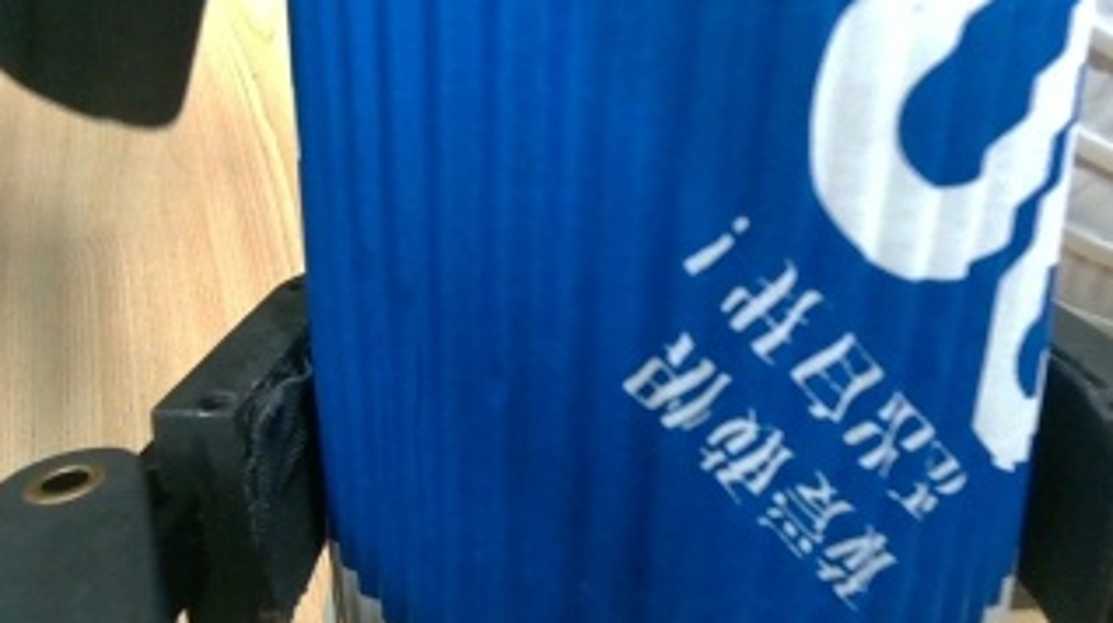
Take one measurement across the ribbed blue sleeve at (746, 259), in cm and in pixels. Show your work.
True size ≈ 5.6 cm
Opposite edges: (309, 259), (1055, 259)
Apparent size = 1055 − 309 = 746 px
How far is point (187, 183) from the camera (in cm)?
27.1
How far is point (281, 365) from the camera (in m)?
0.073
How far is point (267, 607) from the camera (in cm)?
6.9
